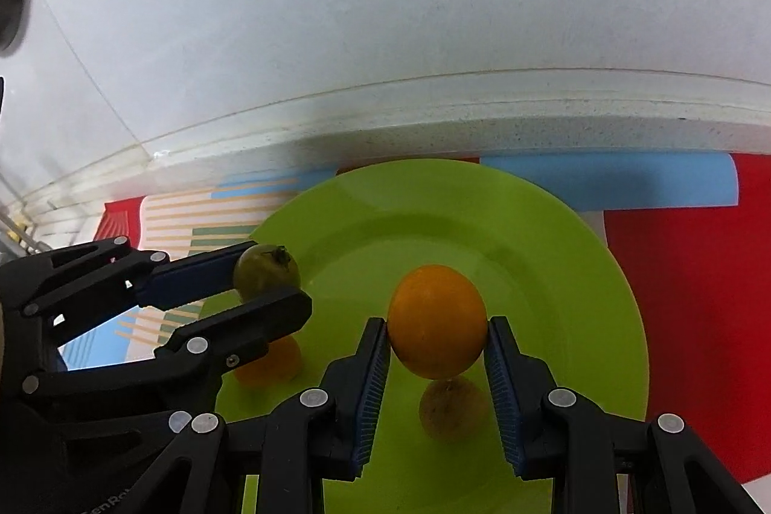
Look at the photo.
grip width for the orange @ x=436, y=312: 30 mm
